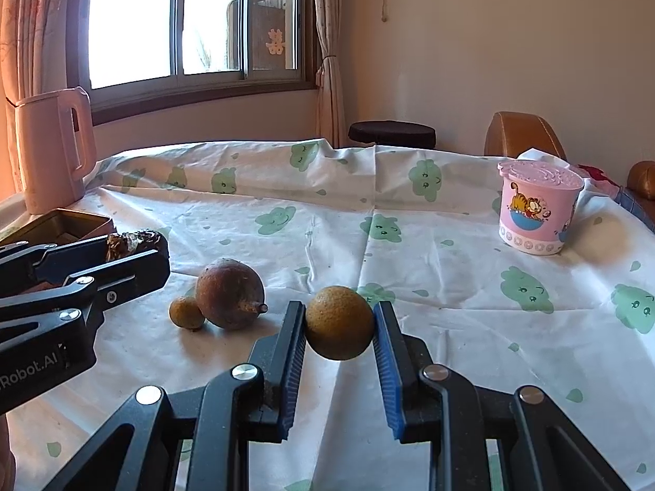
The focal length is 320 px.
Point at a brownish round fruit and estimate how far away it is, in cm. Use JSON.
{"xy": [339, 318], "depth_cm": 10.3}
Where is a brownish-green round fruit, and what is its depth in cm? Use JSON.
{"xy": [185, 314], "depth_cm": 19.8}
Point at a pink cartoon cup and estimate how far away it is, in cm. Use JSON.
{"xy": [540, 193], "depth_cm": 26.9}
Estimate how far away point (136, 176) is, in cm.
46.7
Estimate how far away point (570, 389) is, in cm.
14.4
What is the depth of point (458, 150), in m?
2.30
